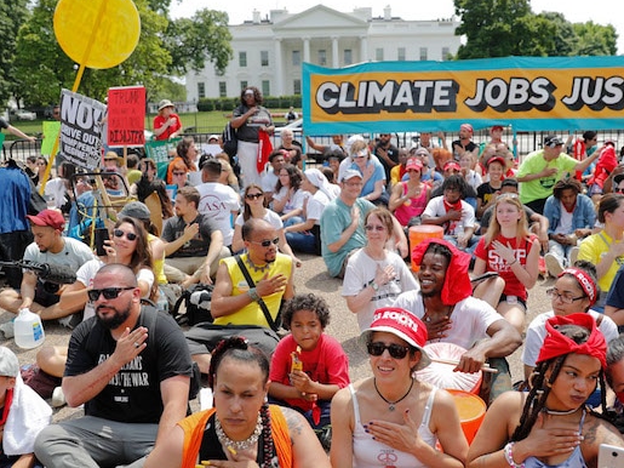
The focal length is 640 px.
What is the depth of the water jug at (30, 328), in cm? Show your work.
Edges: (28, 308), (28, 349)
Actual size ≈ 38.0 cm
Size in the image = 349 − 308 = 41 px
Depth = focal length × actual size / size in the image = 640 × 38.0 / 41 = 593.2 cm
